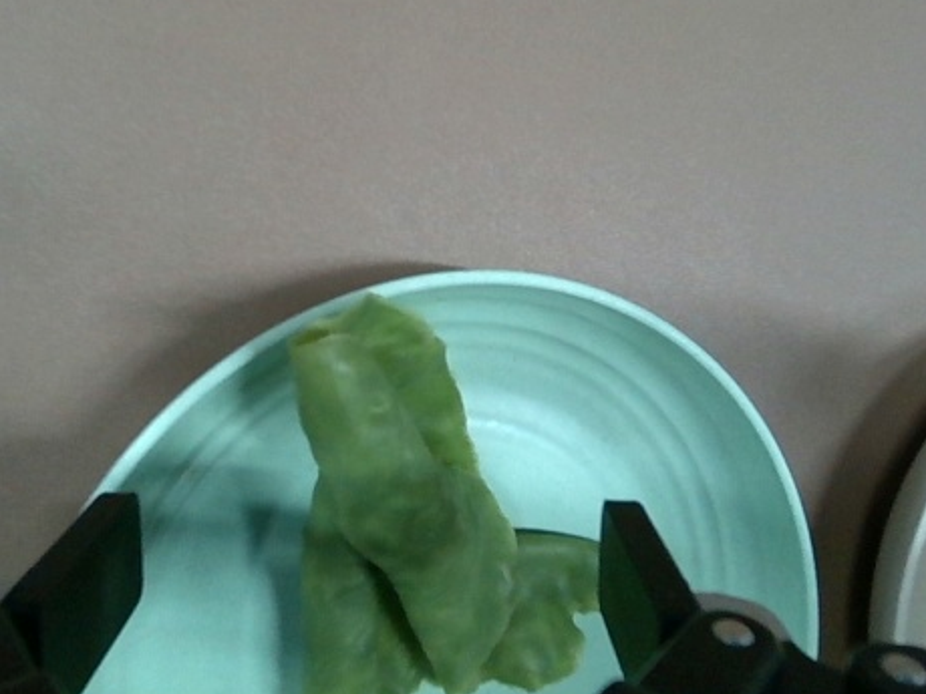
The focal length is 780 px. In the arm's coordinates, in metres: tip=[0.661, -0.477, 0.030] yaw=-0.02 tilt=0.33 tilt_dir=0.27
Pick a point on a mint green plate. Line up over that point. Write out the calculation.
Mint green plate: at (639, 395)
Going straight down, the gripper lands at: (372, 536)
Offset right in the image ≈ 0.078 m
Offset up in the image ≈ 0.021 m
Image right, in the arm's axes = (cos(yaw), sin(yaw)) = (cos(-0.02), sin(-0.02)) = (1.000, -0.020)
Image up, in the arm's axes = (-sin(yaw), cos(yaw)) = (0.020, 1.000)
Move = offset right × image right + offset up × image up = 0.078 × (1.000, -0.020) + 0.021 × (0.020, 1.000) = (0.078, 0.019) m
Target = tip + move = (0.661, -0.477) + (0.078, 0.019) = (0.739, -0.458) m
Length of the move = √(0.078² + 0.019²) = 0.080 m
Lined up to begin with (within 0.02 m)? 0.080 ≥ 0.02, so no
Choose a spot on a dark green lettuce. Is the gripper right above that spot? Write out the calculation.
Dark green lettuce: at (397, 515)
Going straight down, the gripper lands at: (372, 536)
Offset right in the image ≈ 0.006 m
Offset up in the image ≈ 0.004 m
Image right, in the arm's axes = (cos(yaw), sin(yaw)) = (cos(-0.02), sin(-0.02)) = (1.000, -0.020)
Image up, in the arm's axes = (-sin(yaw), cos(yaw)) = (0.020, 1.000)
Move = offset right × image right + offset up × image up = 0.006 × (1.000, -0.020) + 0.004 × (0.020, 1.000) = (0.006, 0.004) m
Target = tip + move = (0.661, -0.477) + (0.006, 0.004) = (0.667, -0.473) m
Length of the move = √(0.006² + 0.004²) = 0.007 m
Lined up (within 0.02 m)? 0.007 < 0.02, so yes
